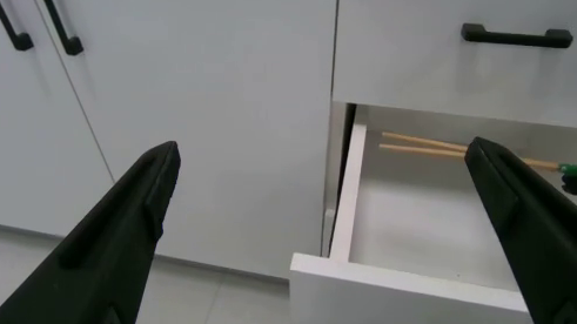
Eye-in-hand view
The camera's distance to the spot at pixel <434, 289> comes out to 30 centimeters.
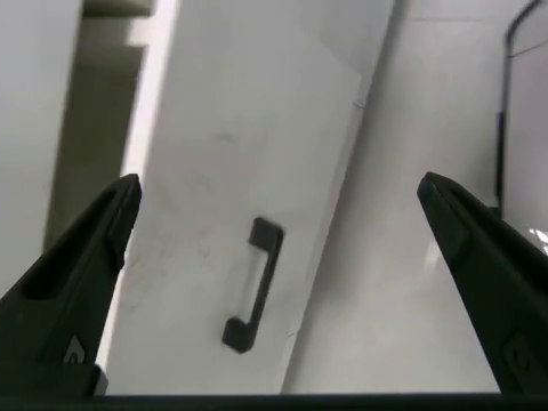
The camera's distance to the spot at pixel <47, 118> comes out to 22 centimeters.
